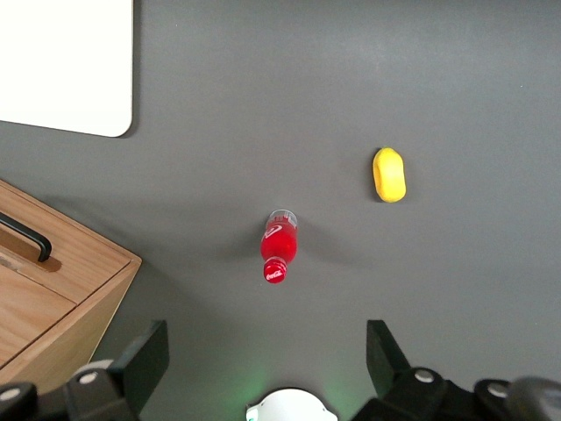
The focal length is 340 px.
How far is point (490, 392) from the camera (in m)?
0.087
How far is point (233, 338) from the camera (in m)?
0.655
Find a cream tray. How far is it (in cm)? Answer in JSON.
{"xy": [62, 66], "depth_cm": 51.9}
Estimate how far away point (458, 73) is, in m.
0.505
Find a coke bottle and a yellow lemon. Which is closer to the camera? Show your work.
Coke bottle: at (279, 246), depth ≈ 44.5 cm
Yellow lemon: at (389, 175), depth ≈ 50.5 cm
Compare the depths: 44.5 < 50.5
Answer: coke bottle
